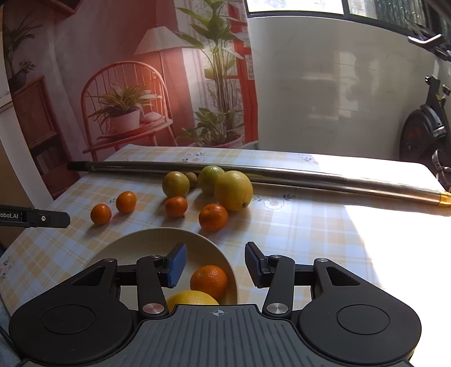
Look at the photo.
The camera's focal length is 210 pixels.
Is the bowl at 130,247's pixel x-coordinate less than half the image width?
Yes
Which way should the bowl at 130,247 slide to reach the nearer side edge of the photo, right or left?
Left
